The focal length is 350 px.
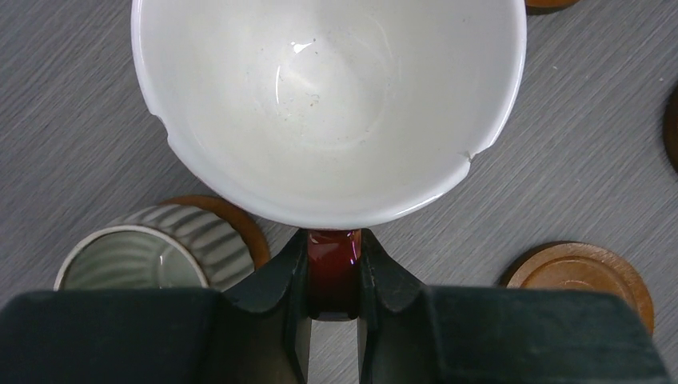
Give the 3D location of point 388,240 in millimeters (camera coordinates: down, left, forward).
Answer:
(34, -37, 258)

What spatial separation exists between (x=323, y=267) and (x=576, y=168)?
239 millimetres

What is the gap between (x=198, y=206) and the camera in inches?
9.65

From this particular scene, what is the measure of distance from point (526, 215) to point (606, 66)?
127 millimetres

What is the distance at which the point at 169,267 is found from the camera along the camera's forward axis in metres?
0.258

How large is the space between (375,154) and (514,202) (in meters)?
0.186

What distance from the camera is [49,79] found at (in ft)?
0.863

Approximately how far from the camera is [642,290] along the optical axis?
0.800ft

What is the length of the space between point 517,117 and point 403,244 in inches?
5.03

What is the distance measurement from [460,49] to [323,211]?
0.065 m

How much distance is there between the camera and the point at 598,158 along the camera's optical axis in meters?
0.255

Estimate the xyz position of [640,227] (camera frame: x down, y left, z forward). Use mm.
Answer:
(25, -225, 254)

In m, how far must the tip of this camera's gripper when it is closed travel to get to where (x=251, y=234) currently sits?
0.116

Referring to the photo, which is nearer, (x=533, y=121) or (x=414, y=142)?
(x=414, y=142)

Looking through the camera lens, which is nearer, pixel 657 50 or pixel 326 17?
pixel 326 17

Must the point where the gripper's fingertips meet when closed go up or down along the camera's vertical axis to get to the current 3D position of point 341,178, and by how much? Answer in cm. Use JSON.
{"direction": "up", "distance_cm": 2.3}

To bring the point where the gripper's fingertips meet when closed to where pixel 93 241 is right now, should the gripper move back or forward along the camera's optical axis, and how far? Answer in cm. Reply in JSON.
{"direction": "forward", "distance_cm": 2.6}

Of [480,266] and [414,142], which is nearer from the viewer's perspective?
[414,142]

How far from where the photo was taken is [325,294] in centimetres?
10.8

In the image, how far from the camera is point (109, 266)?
21.2cm

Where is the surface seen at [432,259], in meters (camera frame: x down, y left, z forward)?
(0.048, -0.070, 0.257)

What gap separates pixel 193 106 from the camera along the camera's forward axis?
100 mm

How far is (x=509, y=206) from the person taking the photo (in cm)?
25.6

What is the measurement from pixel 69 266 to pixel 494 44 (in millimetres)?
214

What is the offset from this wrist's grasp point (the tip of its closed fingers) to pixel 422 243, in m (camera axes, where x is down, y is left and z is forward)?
(0.019, -0.065, 0.108)
